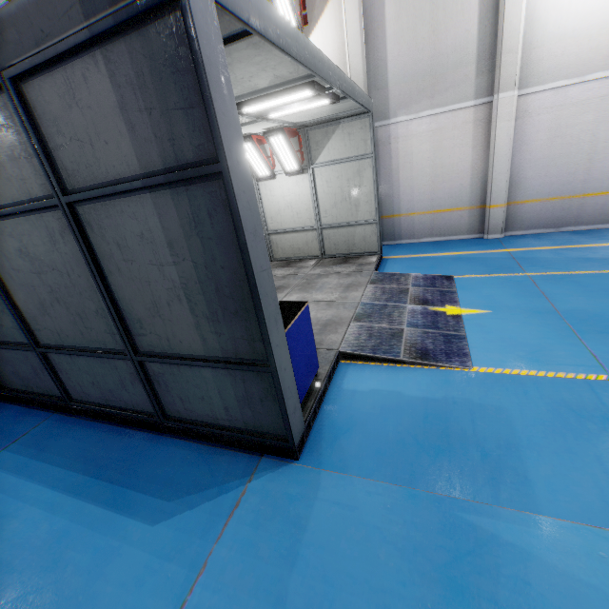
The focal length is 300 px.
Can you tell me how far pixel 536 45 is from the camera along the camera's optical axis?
8.11 m

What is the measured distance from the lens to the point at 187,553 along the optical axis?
2801 mm

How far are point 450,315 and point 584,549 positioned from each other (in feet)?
13.1

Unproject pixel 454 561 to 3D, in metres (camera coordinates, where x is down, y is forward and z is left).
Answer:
(2.05, 2.42, -1.19)

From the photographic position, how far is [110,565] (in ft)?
9.23

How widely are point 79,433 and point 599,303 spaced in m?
8.99

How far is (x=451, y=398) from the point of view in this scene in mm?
4004

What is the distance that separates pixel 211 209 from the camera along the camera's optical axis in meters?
2.55

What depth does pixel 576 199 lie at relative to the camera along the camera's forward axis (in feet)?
30.1

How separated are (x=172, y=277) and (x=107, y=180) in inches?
40.6

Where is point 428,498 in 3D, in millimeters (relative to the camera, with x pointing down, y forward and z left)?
(1844, 2900, -1183)

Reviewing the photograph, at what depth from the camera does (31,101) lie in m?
2.71

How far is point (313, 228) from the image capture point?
1034 cm

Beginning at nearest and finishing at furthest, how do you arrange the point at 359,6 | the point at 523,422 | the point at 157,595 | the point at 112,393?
the point at 157,595
the point at 523,422
the point at 112,393
the point at 359,6

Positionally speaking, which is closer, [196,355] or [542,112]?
[196,355]

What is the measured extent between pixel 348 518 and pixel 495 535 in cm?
122

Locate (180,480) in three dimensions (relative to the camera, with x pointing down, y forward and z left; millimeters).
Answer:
(2038, 3535, 1442)

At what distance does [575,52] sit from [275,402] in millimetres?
11565

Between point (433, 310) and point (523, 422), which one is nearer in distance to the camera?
point (523, 422)

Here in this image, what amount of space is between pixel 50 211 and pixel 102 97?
1.48 meters

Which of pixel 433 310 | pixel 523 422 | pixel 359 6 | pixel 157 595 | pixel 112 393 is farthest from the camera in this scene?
pixel 359 6

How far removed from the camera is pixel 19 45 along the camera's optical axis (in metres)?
2.45

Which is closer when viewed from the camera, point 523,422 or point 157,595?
point 157,595
